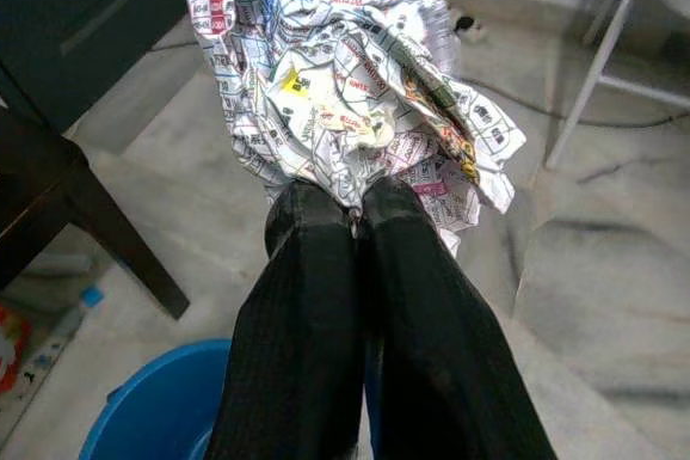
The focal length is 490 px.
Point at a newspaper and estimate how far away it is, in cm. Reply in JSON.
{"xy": [320, 18], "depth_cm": 10.3}
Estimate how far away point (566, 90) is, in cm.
97.4
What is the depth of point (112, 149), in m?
1.010
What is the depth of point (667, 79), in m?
0.958
